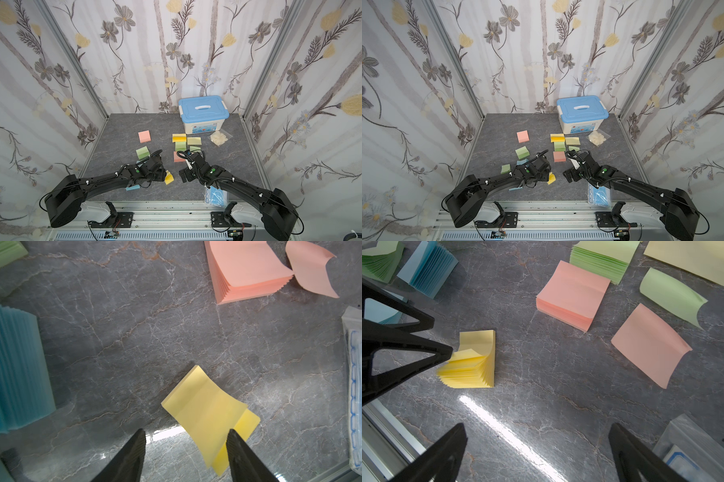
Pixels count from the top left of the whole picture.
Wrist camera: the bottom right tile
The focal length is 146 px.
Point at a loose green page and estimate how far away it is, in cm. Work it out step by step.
Position in the image: (669, 296)
Edge pixels: (668, 310), (684, 284)
Size in the image = √((684 − 668)² + (310 − 284)²) = 31 px
Actual size ≈ 4.0 cm
Depth = focal length × actual size / size in the image = 146 × 4.0 / 31 = 18.8 cm
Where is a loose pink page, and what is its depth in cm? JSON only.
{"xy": [649, 343], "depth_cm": 18.5}
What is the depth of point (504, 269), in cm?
24.7
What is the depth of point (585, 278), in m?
0.210
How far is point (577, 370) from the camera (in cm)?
19.6
